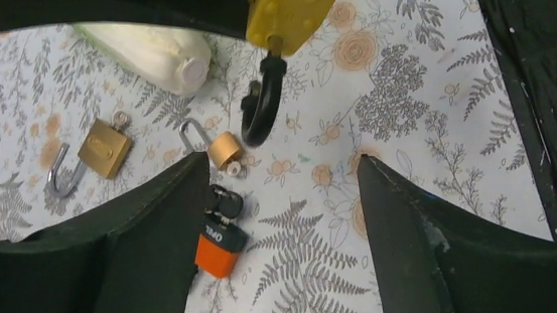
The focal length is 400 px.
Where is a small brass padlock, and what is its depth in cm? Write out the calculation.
Position in the image: (106, 147)
Endpoints: (93, 169), (115, 129)
Size in pixels = √((115 - 93)² + (169 - 129)²) = 46 px
Physical size ≈ 5.1 cm
Distance = focal length · physical size / size in pixels = 400 · 5.1 / 46 = 44.3 cm
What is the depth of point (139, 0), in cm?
15.3
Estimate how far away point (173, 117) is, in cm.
43.1
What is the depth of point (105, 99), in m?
0.489
